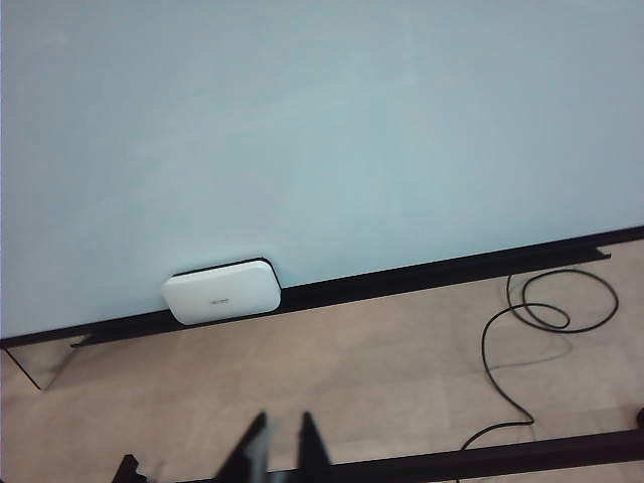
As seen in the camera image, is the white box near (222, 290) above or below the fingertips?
above
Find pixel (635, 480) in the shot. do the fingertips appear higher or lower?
higher
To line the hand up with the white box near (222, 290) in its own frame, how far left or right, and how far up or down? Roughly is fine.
4 inches to the left, then 9 inches down
